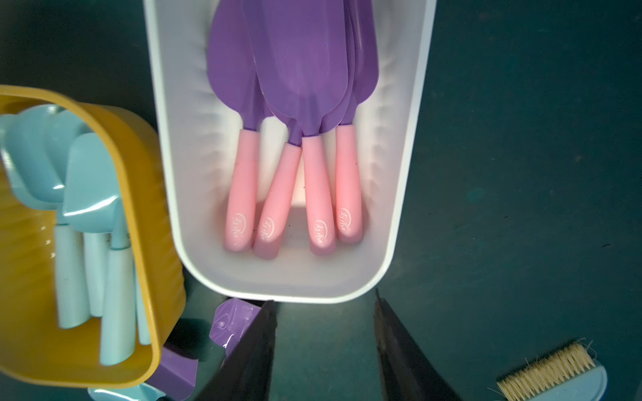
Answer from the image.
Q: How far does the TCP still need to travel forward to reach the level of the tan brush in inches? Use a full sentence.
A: The fingertips would draw level with the tan brush after a forward move of 3.7 inches.
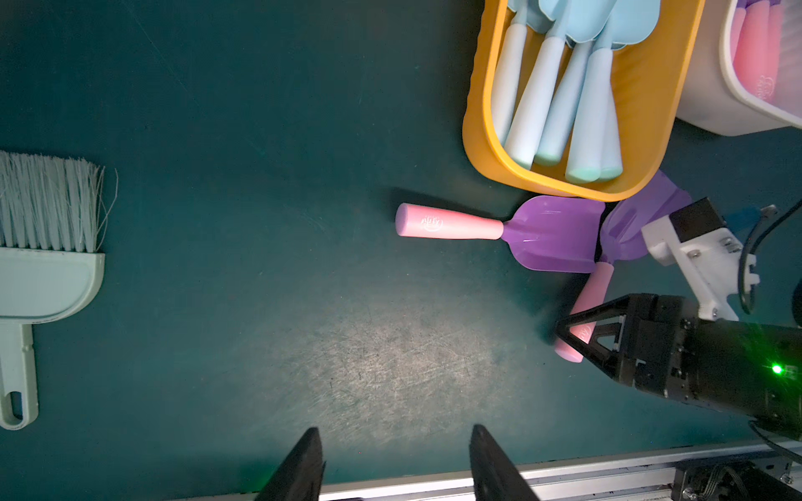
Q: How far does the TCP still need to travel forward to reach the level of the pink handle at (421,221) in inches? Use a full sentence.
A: The fingertips would draw level with the pink handle at (421,221) after a forward move of 6.2 inches.
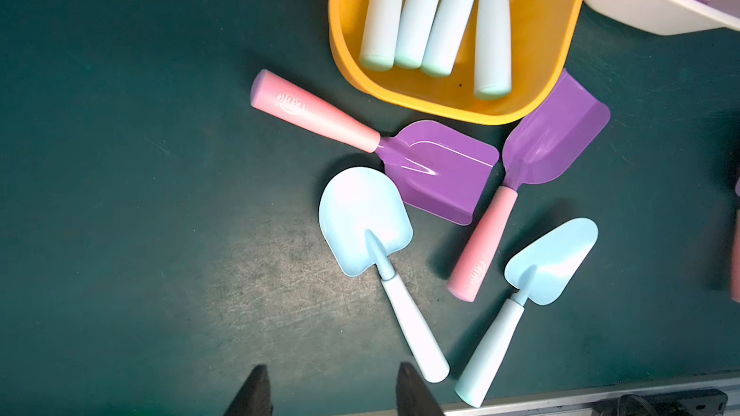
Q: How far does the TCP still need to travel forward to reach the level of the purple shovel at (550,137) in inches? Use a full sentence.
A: The fingertips would draw level with the purple shovel at (550,137) after a forward move of 8.4 inches.
